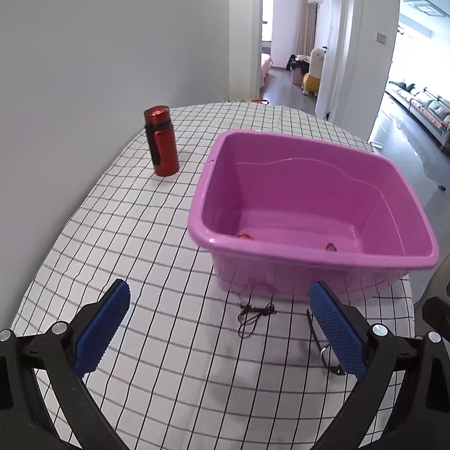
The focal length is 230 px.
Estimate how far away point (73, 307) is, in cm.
34.6
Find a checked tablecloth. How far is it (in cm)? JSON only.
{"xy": [147, 252], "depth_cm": 43.6}
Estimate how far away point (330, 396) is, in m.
0.24
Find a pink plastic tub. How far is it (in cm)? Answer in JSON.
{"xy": [312, 208], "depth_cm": 46.5}
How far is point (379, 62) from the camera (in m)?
1.22
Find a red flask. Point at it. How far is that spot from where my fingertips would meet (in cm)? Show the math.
Where the fingertips would meet: pixel (219, 277), depth ≈ 13.1 cm
Red flask: pixel (161, 142), depth ≈ 51.8 cm
Forward = object depth - fingertip depth = 51.8 - 13.1 = 38.7 cm
Right of the fingertips ≈ -14.2 cm
Down from the fingertips ≈ -22.1 cm
Straight-line distance = sqrt(forward^2 + right^2 + down^2) = sqrt(38.7^2 + (-14.2)^2 + (-22.1)^2) = 46.8 cm
